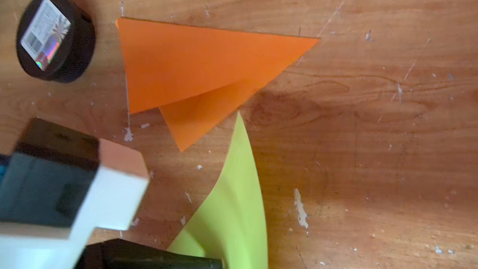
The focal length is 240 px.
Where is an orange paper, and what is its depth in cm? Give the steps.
Pixel: (194, 71)
Endpoints: (206, 131), (217, 29)
Size in the image = √((217 - 206)² + (131 - 29)²) = 103 px
Physical size ≈ 8.5 cm
Depth = focal length × physical size / size in the image = 240 × 8.5 / 103 = 19.8 cm
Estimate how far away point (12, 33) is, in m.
0.283
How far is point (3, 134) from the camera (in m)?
0.279
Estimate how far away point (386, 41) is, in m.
0.170
